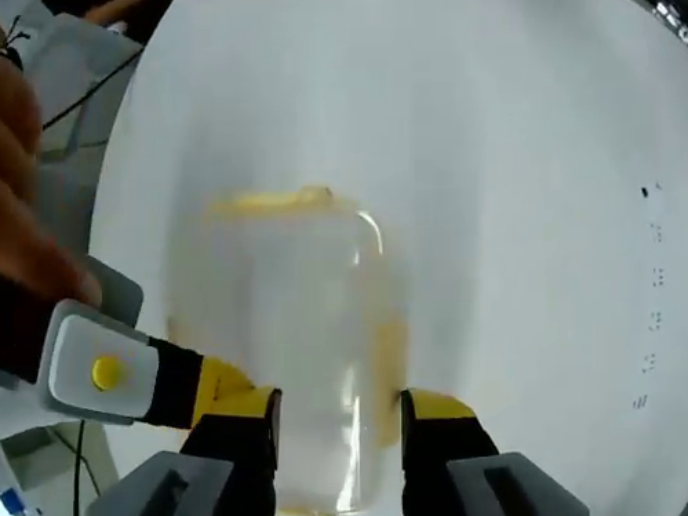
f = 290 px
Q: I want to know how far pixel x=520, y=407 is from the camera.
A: 17.2 centimeters
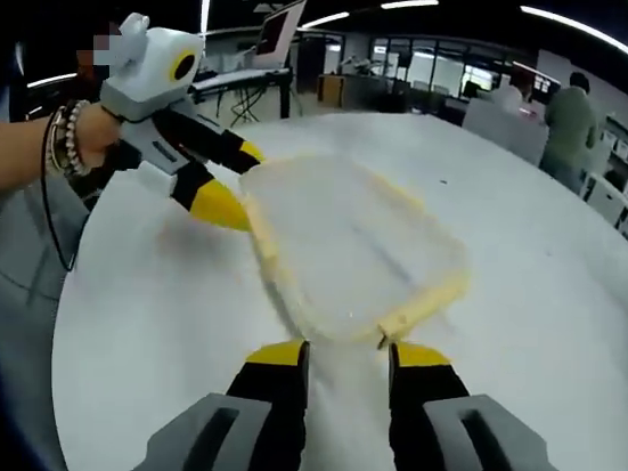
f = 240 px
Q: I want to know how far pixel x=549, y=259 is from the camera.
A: 21.0 centimeters
